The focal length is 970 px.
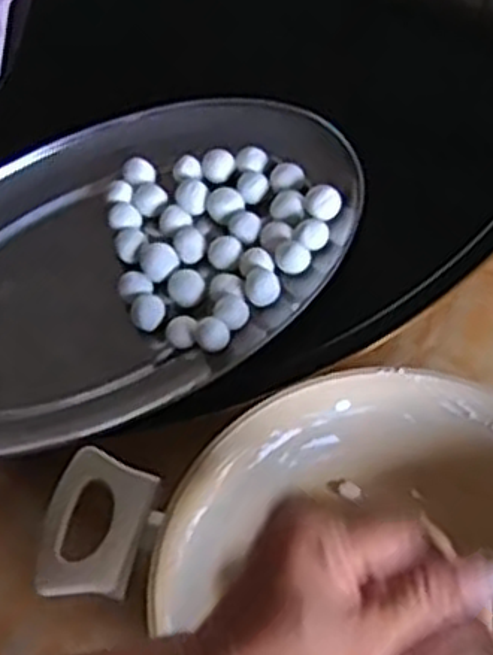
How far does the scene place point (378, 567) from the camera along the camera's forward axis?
0.332 m

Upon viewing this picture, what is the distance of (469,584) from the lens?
12.84 inches

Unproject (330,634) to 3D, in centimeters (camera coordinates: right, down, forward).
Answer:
(2.9, 10.4, 32.0)

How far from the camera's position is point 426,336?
607 millimetres

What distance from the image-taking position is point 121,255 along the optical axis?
0.594 meters

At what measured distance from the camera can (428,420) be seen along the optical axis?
512 mm

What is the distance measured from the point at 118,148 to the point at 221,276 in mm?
124

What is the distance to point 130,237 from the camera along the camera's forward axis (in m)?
0.598

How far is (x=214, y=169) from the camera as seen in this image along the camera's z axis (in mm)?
619

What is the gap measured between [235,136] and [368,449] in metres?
0.223

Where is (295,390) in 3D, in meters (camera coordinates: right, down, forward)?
(0.025, 0.033, 0.497)

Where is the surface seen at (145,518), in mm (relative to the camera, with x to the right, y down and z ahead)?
(-49, 93, 469)

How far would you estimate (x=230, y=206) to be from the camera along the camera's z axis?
602 millimetres

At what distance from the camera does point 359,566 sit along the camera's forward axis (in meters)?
0.331

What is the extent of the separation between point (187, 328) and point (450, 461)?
0.168 m
